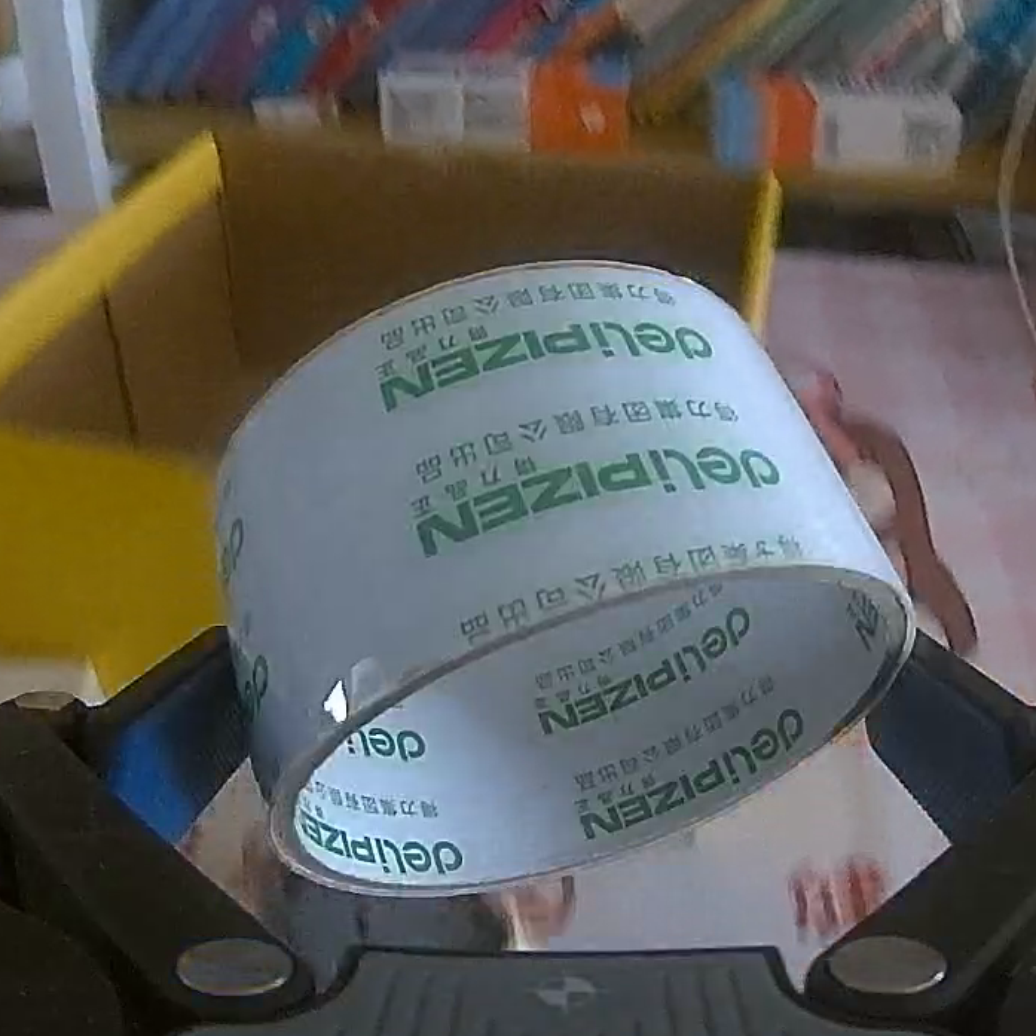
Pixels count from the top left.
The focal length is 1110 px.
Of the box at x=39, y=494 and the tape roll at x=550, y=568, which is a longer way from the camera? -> The box.
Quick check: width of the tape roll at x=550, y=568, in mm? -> Approx. 63 mm.
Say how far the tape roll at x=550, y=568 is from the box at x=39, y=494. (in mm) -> Approx. 222 mm.
